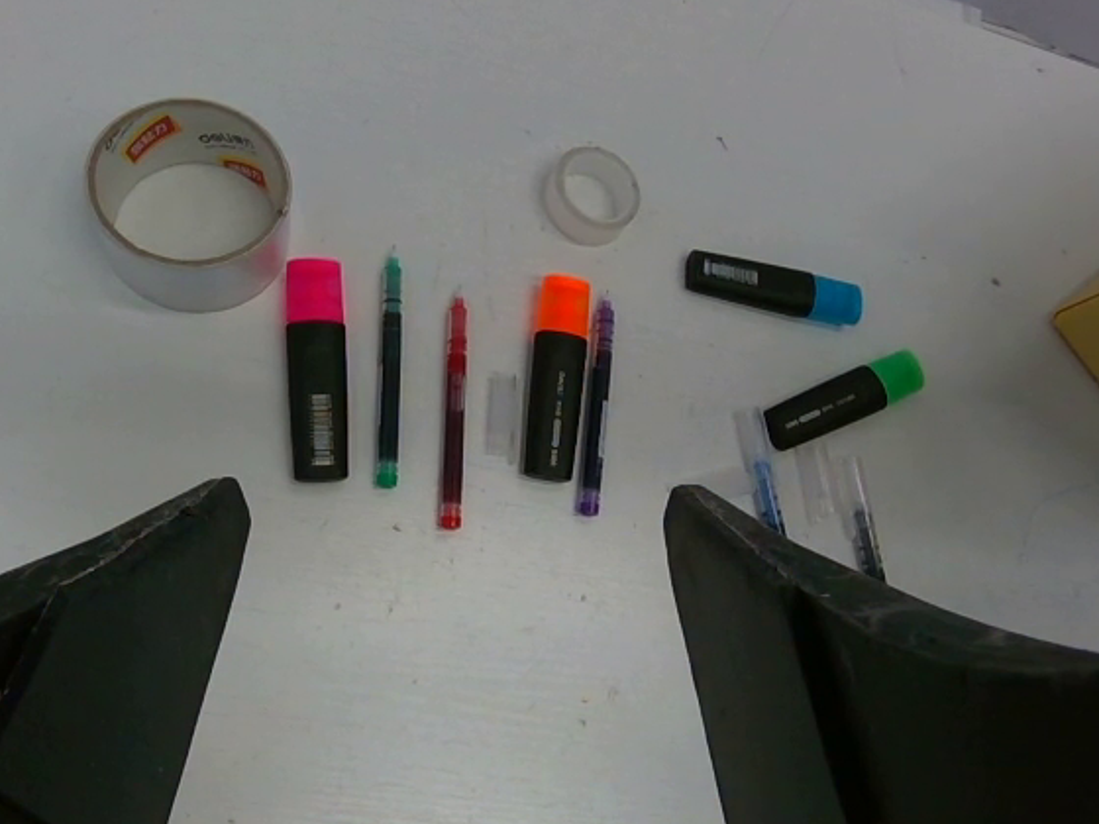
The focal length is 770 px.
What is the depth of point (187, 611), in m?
0.124
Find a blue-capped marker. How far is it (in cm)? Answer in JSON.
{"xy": [793, 293], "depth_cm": 42.9}
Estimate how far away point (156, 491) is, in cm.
33.1
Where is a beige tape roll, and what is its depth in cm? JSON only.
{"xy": [156, 136], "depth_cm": 34.9}
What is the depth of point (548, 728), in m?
0.344
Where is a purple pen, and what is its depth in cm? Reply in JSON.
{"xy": [601, 371], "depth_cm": 39.3}
